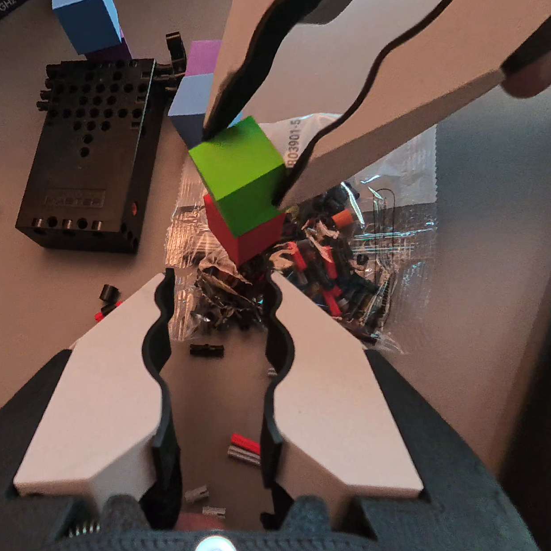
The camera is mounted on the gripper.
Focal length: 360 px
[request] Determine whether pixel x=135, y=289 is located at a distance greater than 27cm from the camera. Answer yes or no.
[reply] no
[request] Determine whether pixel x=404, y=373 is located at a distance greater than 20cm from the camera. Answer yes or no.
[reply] no
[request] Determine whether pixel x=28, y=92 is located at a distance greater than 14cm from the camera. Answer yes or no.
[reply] yes
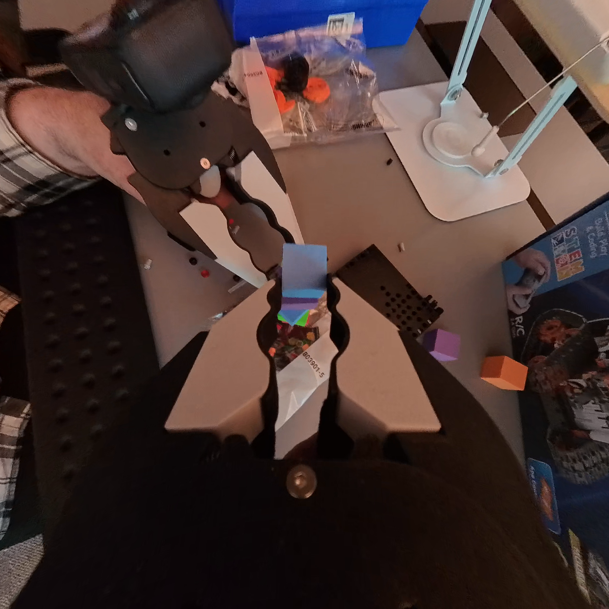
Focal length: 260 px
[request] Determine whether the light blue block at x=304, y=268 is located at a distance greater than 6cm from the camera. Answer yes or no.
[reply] yes
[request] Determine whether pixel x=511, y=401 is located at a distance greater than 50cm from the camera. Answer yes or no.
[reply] no
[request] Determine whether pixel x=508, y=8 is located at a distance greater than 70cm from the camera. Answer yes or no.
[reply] yes
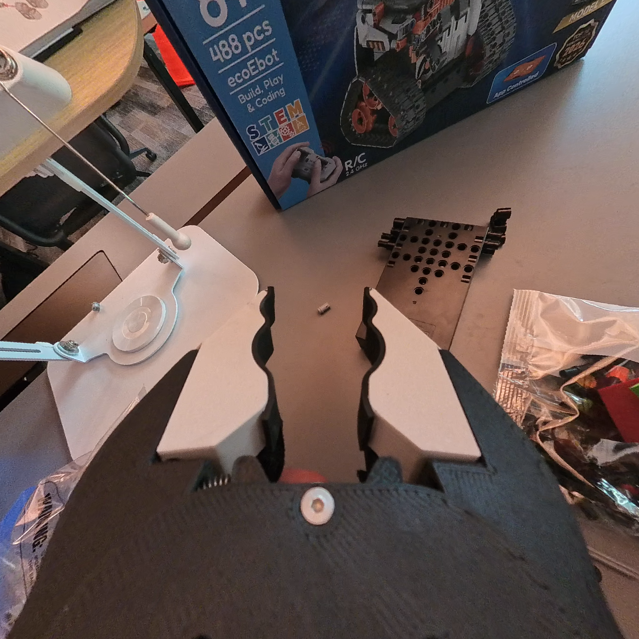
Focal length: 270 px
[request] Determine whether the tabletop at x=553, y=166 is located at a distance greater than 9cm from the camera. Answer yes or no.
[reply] yes
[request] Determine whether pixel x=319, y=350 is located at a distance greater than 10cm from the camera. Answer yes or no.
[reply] yes
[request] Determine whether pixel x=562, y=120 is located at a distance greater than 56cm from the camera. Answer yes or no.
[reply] no
